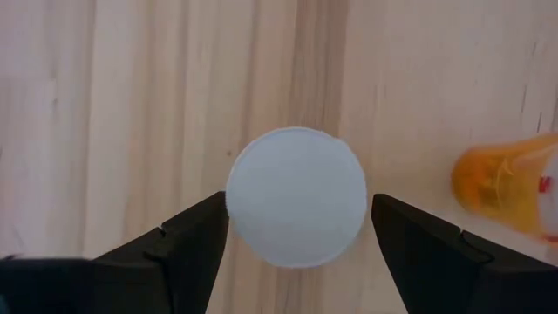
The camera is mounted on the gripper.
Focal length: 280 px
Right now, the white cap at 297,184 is 29 millimeters from the gripper tips.
